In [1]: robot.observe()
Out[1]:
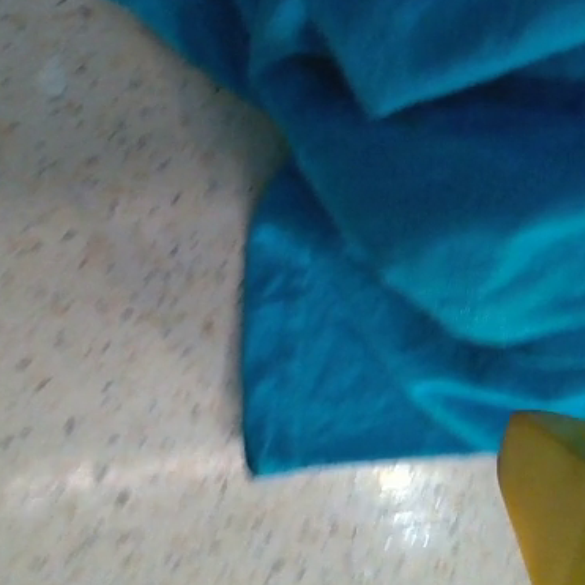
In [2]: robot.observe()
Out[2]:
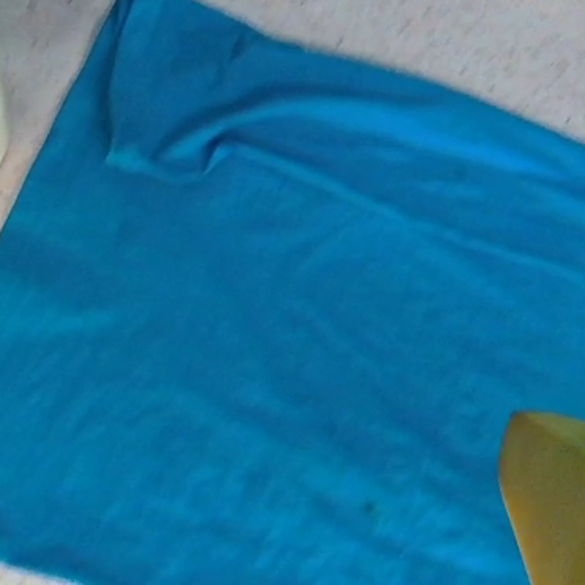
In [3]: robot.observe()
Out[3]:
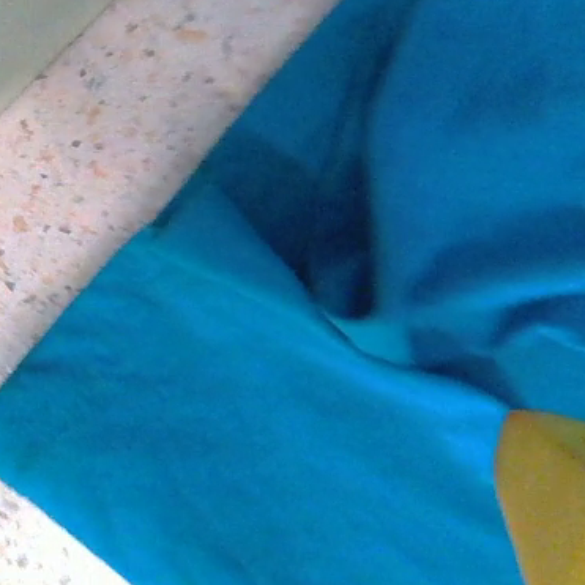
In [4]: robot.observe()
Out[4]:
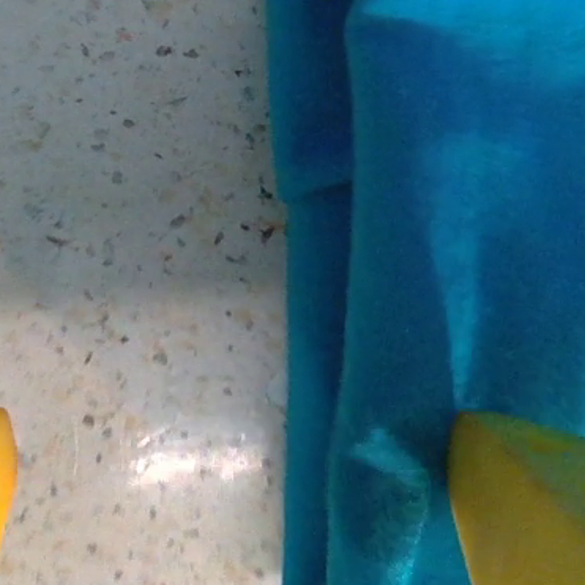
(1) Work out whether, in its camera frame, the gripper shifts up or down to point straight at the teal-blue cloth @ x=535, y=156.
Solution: up
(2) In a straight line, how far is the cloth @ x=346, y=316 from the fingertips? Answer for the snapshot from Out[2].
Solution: 280 millimetres
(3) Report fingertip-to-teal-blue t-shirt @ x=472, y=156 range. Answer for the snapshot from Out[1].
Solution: 74 millimetres
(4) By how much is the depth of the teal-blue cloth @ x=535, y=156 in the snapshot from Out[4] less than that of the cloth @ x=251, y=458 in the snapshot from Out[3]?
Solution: 67 millimetres
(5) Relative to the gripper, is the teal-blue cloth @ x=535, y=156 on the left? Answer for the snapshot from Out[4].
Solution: no
